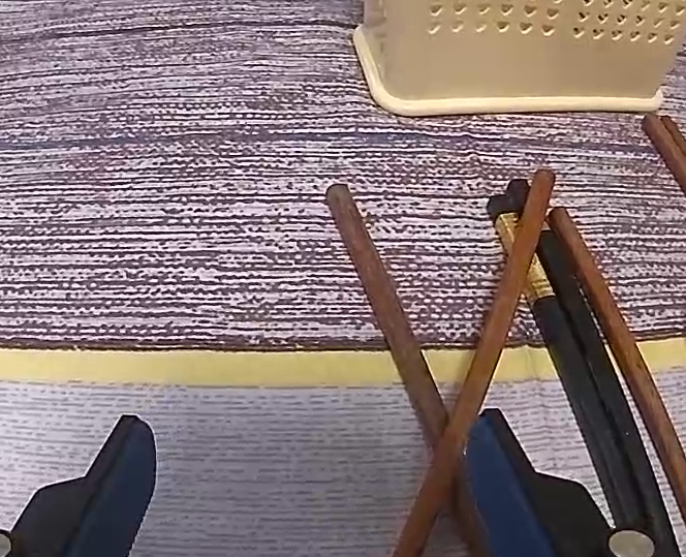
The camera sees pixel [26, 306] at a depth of 6.7 in.
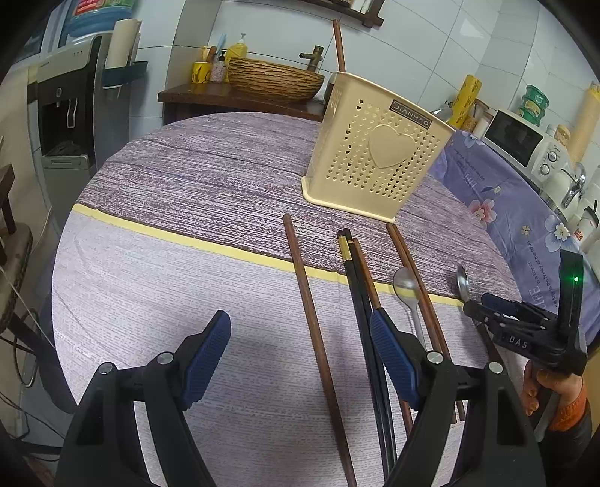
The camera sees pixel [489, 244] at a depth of 15.5 in.
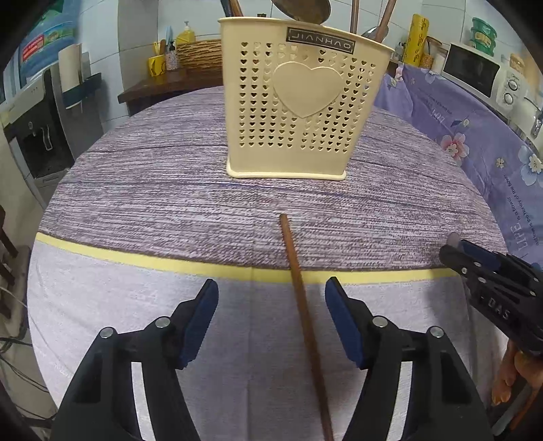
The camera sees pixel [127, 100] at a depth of 20.2 in.
